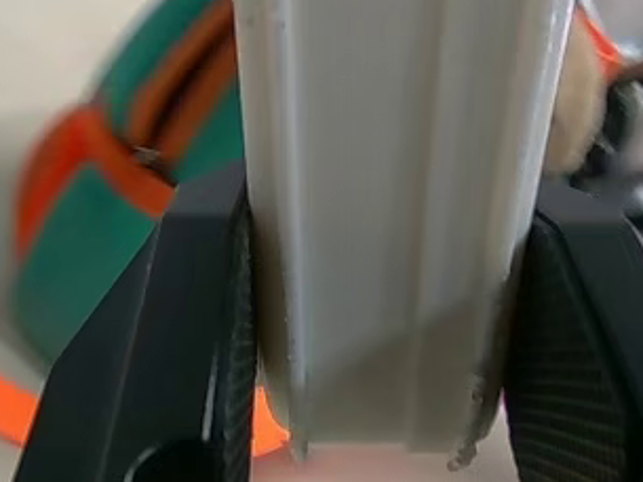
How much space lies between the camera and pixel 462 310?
3.07 inches

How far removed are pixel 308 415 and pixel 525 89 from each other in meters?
0.04

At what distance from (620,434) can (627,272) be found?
15mm

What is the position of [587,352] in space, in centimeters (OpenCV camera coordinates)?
(2.0, 0.8, 6.5)

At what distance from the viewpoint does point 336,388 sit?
8.5 cm

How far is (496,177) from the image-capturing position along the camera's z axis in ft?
0.23

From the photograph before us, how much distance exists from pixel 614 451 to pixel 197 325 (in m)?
0.03

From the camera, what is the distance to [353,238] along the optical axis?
7.4 centimetres

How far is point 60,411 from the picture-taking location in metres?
0.06

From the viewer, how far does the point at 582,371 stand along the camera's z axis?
66 millimetres

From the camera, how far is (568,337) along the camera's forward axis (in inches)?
2.68

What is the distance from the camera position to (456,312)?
0.256ft

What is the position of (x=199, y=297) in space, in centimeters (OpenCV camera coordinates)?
(-1.0, 0.4, 6.7)

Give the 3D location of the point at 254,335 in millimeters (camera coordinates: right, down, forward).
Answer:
(-6, 9, 81)

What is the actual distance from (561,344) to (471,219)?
0.01 metres

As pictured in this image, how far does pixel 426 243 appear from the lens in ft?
0.24
